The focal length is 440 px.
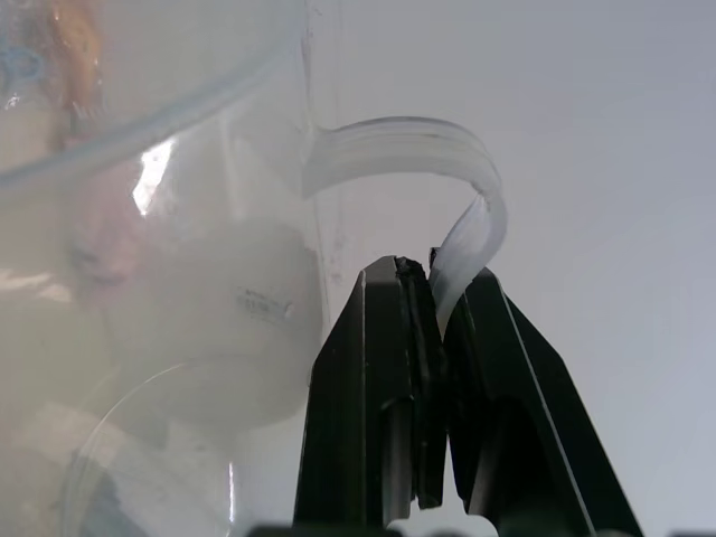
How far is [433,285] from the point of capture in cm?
7.3

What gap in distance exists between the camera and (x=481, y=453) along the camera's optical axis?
0.060m

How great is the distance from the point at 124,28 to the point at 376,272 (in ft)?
0.520

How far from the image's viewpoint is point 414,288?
0.073 meters

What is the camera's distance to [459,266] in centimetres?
7.2

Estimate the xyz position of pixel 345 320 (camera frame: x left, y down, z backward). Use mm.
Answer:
(2, 8, -68)

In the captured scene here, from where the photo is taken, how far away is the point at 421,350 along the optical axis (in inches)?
2.51

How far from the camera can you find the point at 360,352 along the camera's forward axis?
0.203ft

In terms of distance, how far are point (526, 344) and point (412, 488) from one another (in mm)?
27

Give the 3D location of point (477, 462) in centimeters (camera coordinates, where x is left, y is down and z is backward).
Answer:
(-1.6, 2.8, -6.1)

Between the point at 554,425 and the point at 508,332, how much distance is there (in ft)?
0.046

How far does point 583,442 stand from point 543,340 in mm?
15

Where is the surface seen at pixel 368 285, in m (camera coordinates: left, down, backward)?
(-0.001, 0.003, -0.072)

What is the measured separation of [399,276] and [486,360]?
2.1 centimetres

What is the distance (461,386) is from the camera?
0.062 meters

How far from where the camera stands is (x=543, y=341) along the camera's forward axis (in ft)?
0.211

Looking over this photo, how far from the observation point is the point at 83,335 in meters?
0.143
